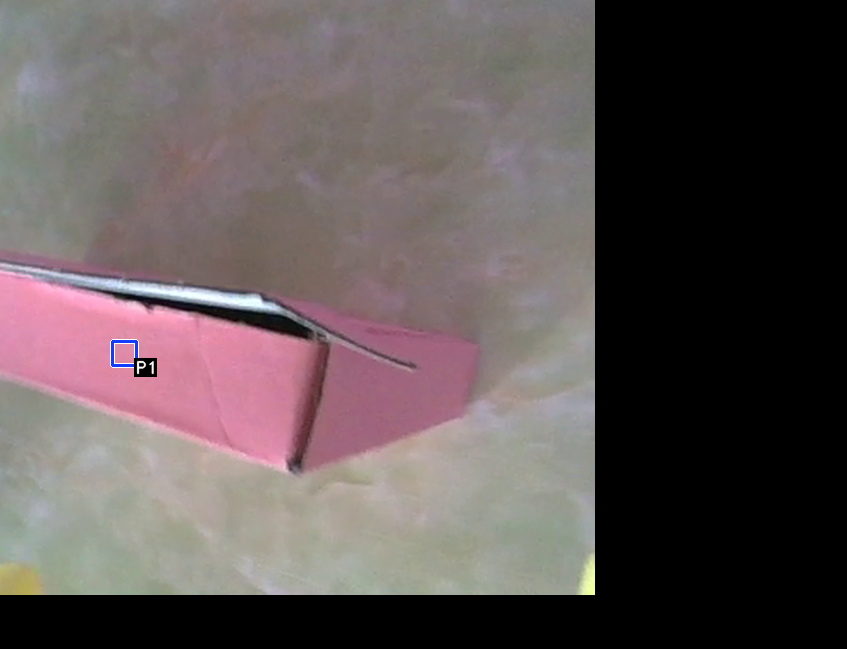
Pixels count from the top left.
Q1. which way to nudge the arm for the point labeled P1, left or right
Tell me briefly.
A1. Left, judging by the image.

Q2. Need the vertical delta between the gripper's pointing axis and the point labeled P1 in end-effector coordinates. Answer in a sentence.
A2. Nudge it 0.4 cm up.

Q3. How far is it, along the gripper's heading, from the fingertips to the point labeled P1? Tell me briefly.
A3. Around 6.4 cm forward.

